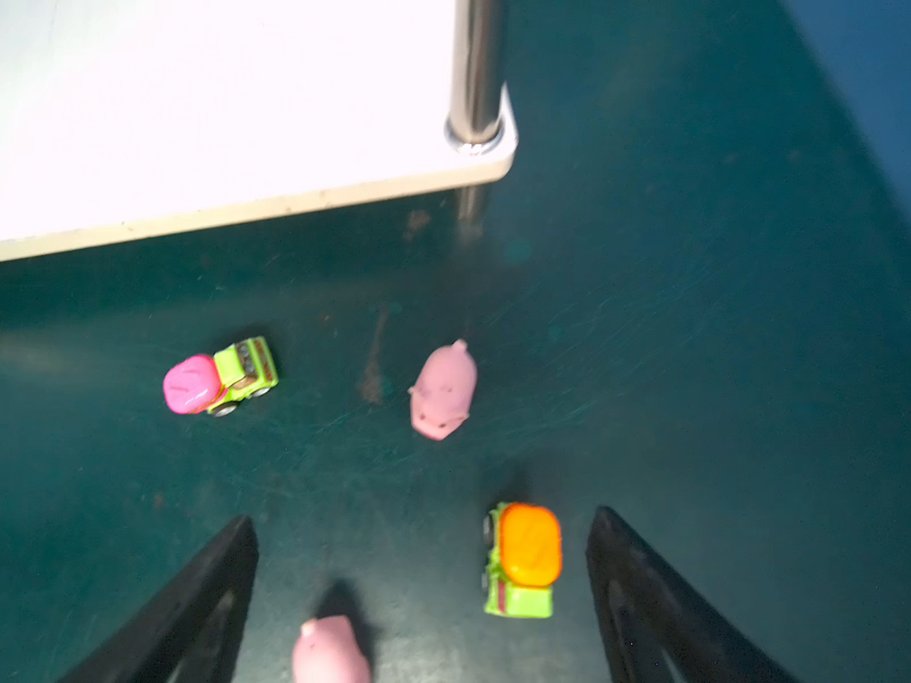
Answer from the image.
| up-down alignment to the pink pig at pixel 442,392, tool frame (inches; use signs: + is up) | -1.5 |
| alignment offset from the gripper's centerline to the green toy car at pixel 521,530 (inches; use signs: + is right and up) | [2.0, -2.8] |
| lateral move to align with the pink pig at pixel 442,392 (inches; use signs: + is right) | 0.7 |
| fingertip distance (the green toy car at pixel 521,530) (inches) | 4.0 |
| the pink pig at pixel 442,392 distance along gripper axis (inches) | 4.0 |
